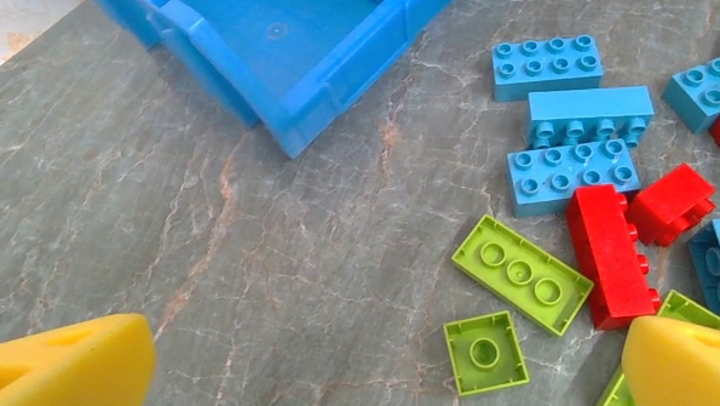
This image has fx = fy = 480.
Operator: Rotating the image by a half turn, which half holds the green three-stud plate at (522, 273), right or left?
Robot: left
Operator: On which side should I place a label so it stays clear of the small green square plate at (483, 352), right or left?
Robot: left
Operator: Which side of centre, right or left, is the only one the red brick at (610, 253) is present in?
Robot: right
